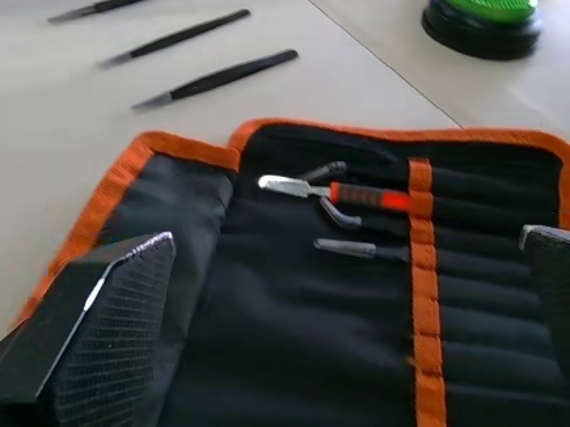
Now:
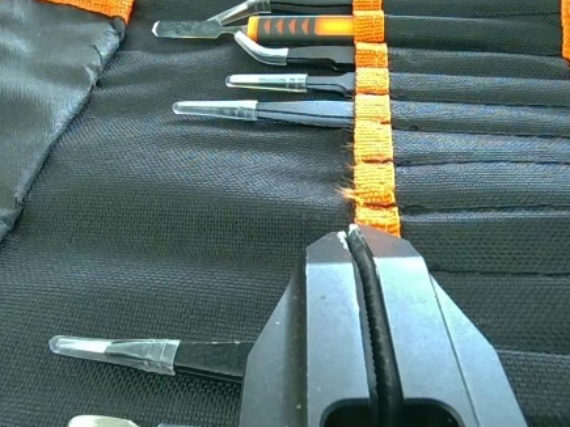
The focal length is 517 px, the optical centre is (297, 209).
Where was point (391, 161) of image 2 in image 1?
[438, 336]
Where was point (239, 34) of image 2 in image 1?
[324, 199]
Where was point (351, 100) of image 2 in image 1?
[408, 272]
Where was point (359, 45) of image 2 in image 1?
[413, 222]
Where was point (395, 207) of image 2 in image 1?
[441, 377]
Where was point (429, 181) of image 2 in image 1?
[463, 358]
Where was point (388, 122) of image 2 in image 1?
[436, 298]
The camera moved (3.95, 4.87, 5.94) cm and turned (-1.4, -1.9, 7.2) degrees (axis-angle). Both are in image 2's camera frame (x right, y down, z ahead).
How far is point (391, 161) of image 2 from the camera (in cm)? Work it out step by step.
Same point in image 1: (438, 336)
Lens distortion: small
Corrected for the turn = (438, 336) rotated by (1.4, 1.9, -7.2) degrees = (470, 304)
Shift in y = 304 − 161 = 143 px
Pixels from centre = 304 − 209 = 95 px
Depth = (focal length × move down − pixels from centre × move ahead) / shift = (517 × 4.87 − 95 × 5.94) / 143 = (2517.79 − 564.3) / 143 = 1953.49 / 143 = 13.7 cm
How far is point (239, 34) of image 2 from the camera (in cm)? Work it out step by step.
Same point in image 1: (324, 199)
Lens distortion: small
Corrected for the turn = (324, 199) rotated by (1.4, 1.9, -7.2) degrees = (339, 182)
Shift in y = 182 − 34 = 148 px
Pixels from centre = 182 − 209 = -27 px
Depth = (focal length × move down − pixels from centre × move ahead) / shift = (517 × 4.87 − (-27) × 5.94) / 148 = (2517.79 − (-160.38)) / 148 = 2678.17 / 148 = 18.1 cm
